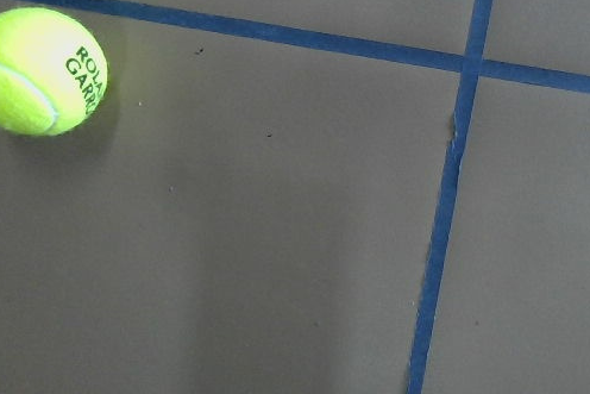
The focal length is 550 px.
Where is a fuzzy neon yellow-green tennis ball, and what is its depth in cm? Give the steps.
Location: (46, 63)
Edges: (46, 10), (46, 135)
Size in pixels = 135 - 10 = 125 px
Real size ≈ 6.5 cm
Distance = focal length × real size / size in pixels = 550 × 6.5 / 125 = 28.6 cm
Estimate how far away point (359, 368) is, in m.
0.326
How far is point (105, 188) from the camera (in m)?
0.333
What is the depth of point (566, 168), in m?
0.315
